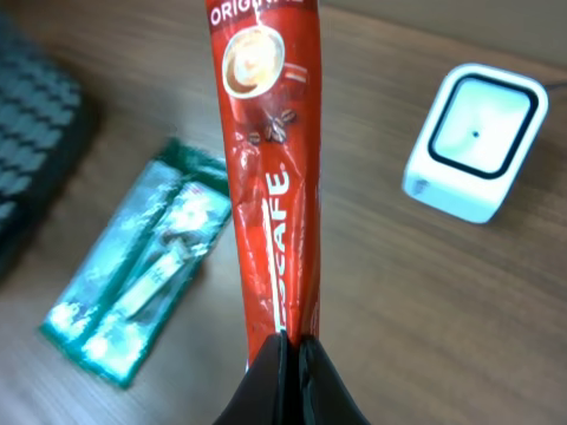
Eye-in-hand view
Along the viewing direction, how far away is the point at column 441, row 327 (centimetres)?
around 37.0 centimetres
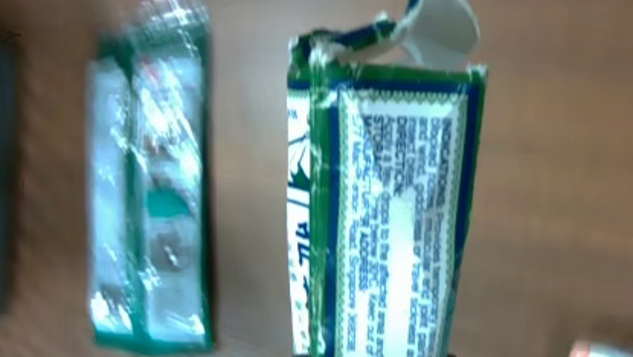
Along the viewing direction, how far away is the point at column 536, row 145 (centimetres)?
around 28.9 centimetres
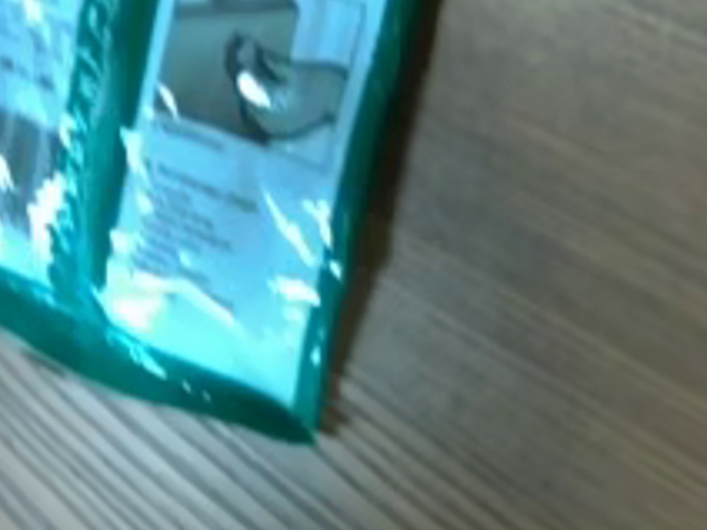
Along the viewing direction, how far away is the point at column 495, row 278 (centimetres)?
around 23.9 centimetres
